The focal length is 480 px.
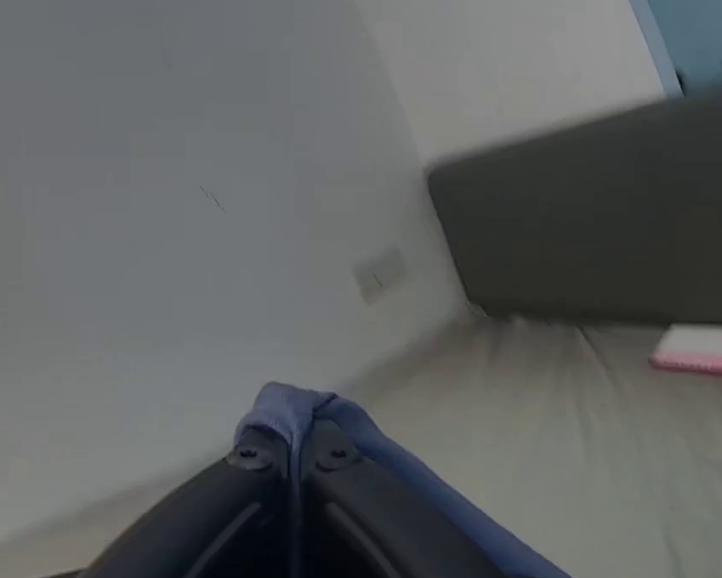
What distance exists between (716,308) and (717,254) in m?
0.124

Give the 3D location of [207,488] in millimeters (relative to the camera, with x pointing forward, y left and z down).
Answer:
(82, 27, 37)

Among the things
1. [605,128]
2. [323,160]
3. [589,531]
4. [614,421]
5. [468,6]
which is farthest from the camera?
[323,160]

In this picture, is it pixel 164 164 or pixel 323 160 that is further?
pixel 323 160

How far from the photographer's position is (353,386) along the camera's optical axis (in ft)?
4.505

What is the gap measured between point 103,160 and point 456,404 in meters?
1.037

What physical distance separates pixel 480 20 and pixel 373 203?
0.613 meters

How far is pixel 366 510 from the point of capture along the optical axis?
0.262 ft

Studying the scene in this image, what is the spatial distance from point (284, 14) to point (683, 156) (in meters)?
1.141

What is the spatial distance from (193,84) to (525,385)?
1.122m

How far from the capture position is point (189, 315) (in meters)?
1.180

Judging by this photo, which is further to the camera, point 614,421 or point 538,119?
point 538,119

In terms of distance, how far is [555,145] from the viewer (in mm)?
1037

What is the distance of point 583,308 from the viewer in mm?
1183

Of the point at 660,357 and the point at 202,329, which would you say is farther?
the point at 202,329

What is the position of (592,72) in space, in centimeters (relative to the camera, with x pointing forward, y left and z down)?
(93.3, -53.1, -45.6)

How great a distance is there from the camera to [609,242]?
1.036 m

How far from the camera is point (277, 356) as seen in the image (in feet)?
4.288

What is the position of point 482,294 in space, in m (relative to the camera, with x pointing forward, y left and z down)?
(1.497, -0.381, 0.022)

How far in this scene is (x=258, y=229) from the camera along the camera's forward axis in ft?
4.136

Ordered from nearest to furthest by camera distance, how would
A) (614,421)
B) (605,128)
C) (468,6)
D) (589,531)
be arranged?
(589,531) → (614,421) → (605,128) → (468,6)

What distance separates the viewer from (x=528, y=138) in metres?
1.114

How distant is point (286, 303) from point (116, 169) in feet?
1.884
